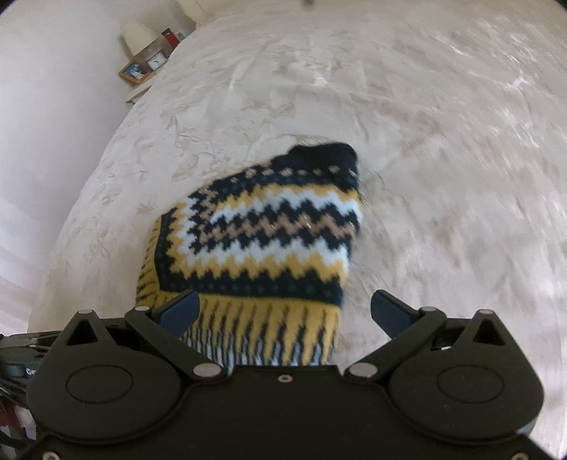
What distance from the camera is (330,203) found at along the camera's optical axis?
0.679ft

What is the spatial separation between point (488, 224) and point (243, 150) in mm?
301

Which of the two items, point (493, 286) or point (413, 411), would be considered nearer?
point (413, 411)

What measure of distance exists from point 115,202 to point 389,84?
0.523 m

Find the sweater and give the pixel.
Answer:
[259, 241]

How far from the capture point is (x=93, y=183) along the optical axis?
1.821ft

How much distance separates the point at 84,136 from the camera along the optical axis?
1072 mm

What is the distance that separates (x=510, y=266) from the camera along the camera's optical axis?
0.487 ft

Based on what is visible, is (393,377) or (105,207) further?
(105,207)

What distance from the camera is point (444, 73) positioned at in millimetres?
269

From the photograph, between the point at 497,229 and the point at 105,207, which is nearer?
the point at 497,229

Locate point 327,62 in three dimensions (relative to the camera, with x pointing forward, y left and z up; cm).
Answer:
(38.1, -7.0, 30.3)

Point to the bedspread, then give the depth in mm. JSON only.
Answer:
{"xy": [443, 159], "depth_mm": 216}

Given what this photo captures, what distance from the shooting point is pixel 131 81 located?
1.227m

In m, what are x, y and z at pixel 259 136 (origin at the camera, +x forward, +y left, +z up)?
(0.344, 0.039, 0.139)

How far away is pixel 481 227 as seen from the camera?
6.74 inches

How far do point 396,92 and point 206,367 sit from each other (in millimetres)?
353

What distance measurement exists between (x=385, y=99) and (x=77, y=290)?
58.0 cm

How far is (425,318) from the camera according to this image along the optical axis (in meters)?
0.080

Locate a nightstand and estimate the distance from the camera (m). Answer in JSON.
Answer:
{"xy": [139, 91], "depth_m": 1.238}
